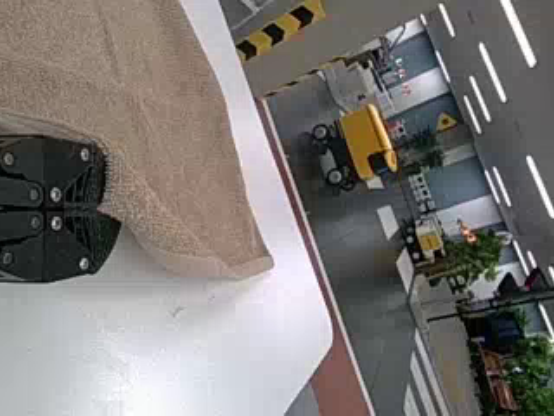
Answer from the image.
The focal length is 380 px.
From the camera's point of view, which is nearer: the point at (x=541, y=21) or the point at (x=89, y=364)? The point at (x=89, y=364).
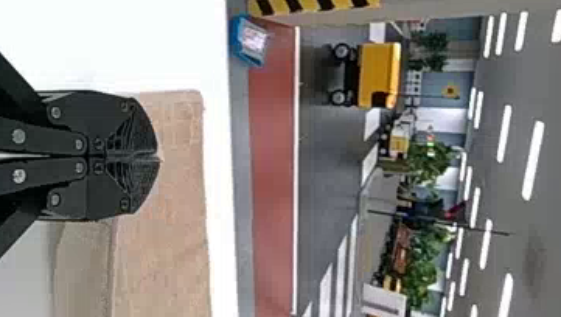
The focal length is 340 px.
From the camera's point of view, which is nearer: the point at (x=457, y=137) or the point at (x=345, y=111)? The point at (x=345, y=111).
